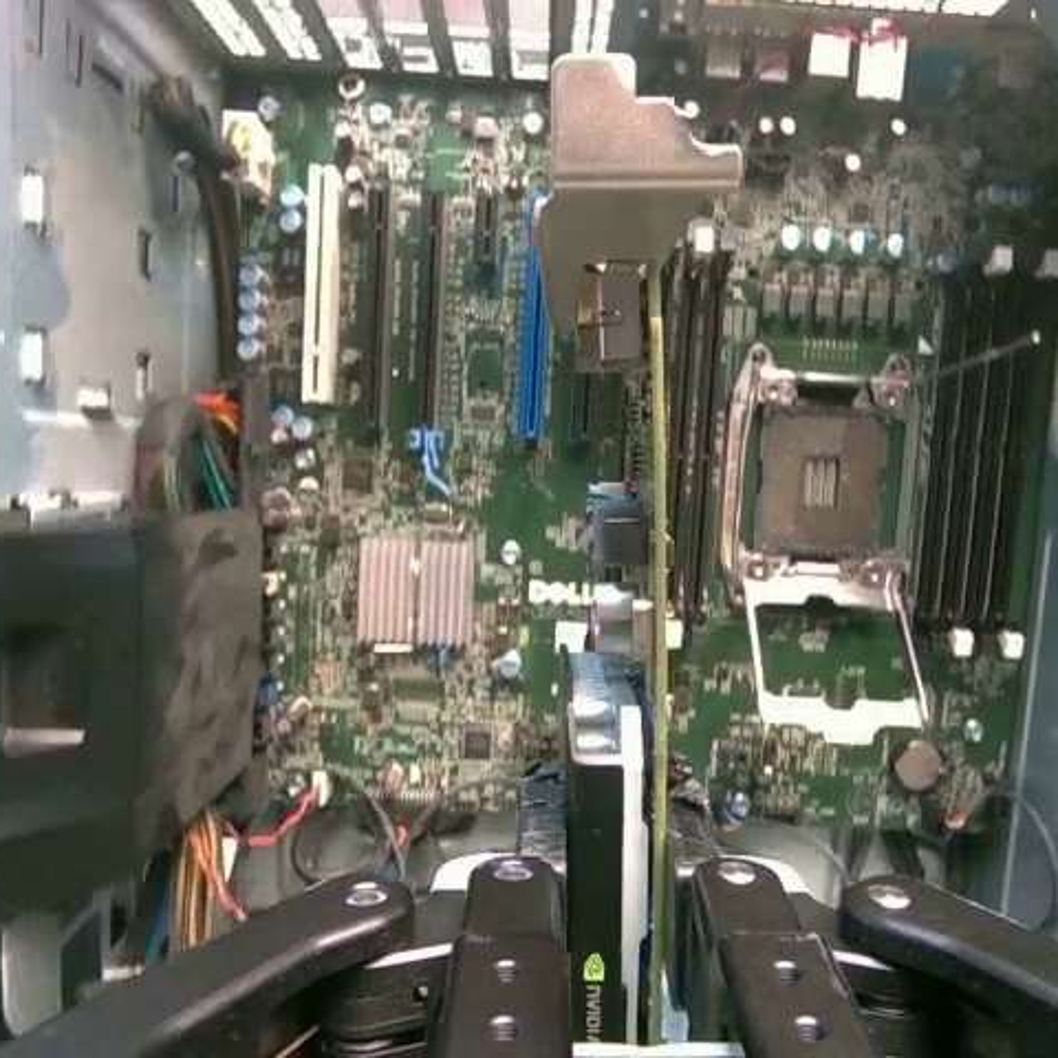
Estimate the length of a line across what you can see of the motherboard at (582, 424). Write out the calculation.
Real size ≈ 31.2 cm
Endpoints: (245, 412), (1040, 442)
Apparent size = √((1040 − 245)² + (442 − 412)²) = 796 px
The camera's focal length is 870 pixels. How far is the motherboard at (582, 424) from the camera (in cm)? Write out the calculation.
Distance from the camera = focal length × real size ÷ apparent size = 870 × 31.2 ÷ 796 = 34.1 cm
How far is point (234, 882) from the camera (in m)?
0.312
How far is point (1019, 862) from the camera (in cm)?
35.1
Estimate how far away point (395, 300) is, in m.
0.335
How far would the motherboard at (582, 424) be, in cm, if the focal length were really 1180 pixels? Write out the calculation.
Distance from the camera = focal length × real size ÷ apparent size = 1180 × 31.2 ÷ 796 = 46.3 cm
